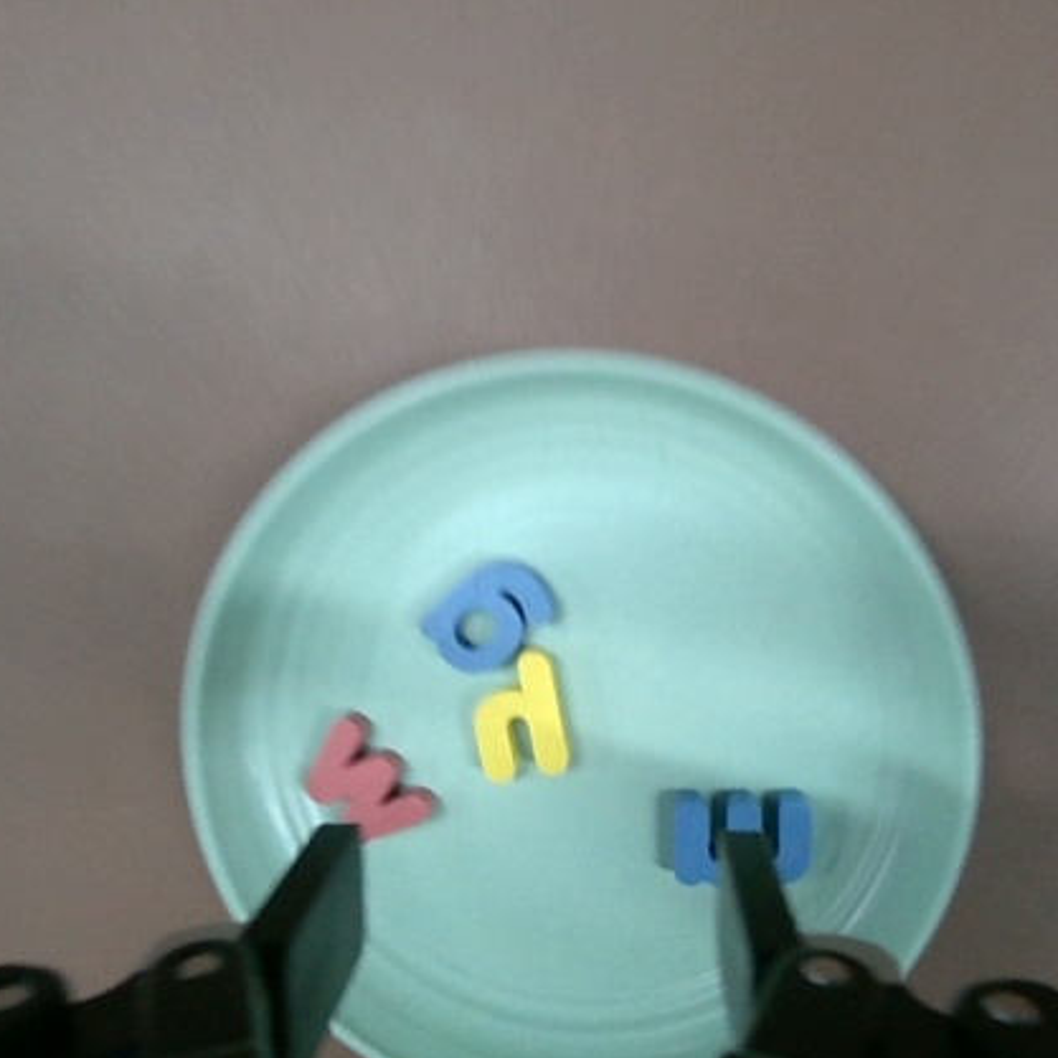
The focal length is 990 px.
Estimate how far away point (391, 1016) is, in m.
0.267
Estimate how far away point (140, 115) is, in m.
0.261
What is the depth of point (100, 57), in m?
0.260
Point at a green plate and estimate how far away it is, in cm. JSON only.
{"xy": [846, 549], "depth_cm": 25.1}
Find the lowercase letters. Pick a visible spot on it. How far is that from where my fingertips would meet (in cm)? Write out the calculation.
Where the fingertips would meet: pixel (539, 905), depth: about 16.4 cm
Lowercase letters: pixel (518, 724), depth: about 26.7 cm
Ahead = object depth - fingertip depth = 26.7 - 16.4 = 10.3 cm
Right of the fingertips: about -1.2 cm
Down from the fingertips: about -1.0 cm
Total distance = sqrt(ahead^2 + right^2 + down^2) = sqrt(10.3^2 + (-1.2)^2 + (-1.0)^2) = 10.4 cm
